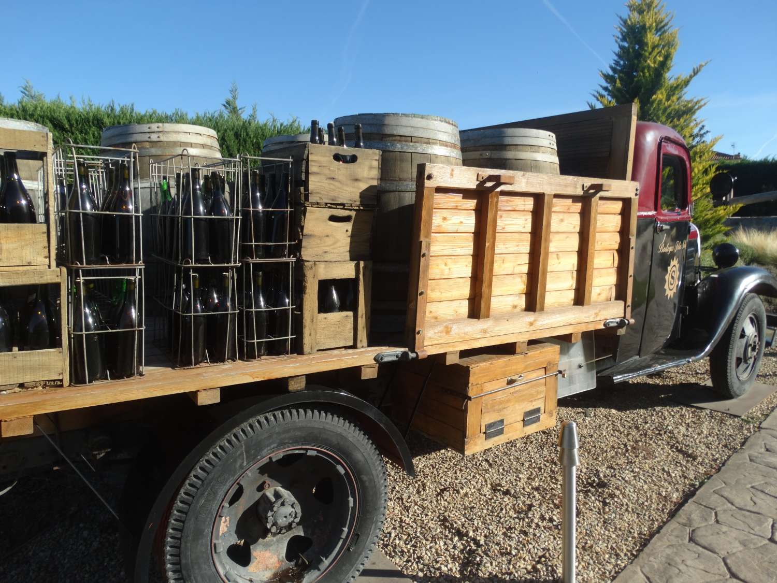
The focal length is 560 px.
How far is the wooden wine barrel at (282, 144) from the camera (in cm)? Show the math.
Endpoints: (262, 146), (309, 142)
Real size ≈ 32.2 cm
Size in the image = √((309 − 262)² + (146 − 142)²) = 47 px
Distance = focal length × real size ÷ size in the image = 560 × 32.2 ÷ 47 = 383.7 cm
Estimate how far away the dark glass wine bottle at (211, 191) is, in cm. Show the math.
Endpoints: (209, 175), (211, 211)
Real size ≈ 16.3 cm
Size in the image = √((211 − 209)² + (211 − 175)²) = 36 px
Distance = focal length × real size ÷ size in the image = 560 × 16.3 ÷ 36 = 253.6 cm
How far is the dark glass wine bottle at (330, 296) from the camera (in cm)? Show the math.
Endpoints: (329, 280), (329, 313)
Real size ≈ 15.7 cm
Size in the image = 313 − 280 = 33 px
Distance = focal length × real size ÷ size in the image = 560 × 15.7 ÷ 33 = 266.4 cm
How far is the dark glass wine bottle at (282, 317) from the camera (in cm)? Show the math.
Endpoints: (281, 270), (280, 354)
Real size ≈ 36.8 cm
Size in the image = √((281 − 280)² + (354 − 270)²) = 84 px
Distance = focal length × real size ÷ size in the image = 560 × 36.8 ÷ 84 = 245.3 cm
